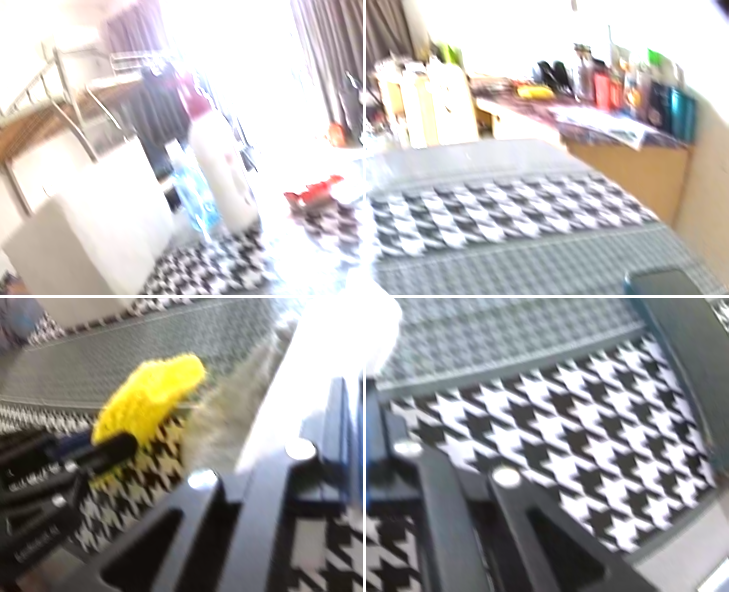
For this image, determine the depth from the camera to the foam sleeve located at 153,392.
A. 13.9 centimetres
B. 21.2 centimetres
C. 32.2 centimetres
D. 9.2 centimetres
A.
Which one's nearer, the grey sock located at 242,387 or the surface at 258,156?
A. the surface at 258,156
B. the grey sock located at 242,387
B.
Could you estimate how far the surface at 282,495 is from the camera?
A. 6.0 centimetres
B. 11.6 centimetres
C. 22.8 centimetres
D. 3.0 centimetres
A.
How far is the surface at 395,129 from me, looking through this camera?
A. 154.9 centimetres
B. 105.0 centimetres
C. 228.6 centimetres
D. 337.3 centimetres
C.
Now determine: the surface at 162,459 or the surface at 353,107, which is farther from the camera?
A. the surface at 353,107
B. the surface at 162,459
A.
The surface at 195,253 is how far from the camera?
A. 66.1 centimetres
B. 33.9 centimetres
B.
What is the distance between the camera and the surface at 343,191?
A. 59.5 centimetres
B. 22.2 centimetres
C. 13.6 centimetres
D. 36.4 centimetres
D.
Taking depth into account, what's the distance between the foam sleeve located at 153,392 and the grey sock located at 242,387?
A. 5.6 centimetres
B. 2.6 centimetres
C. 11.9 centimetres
A.
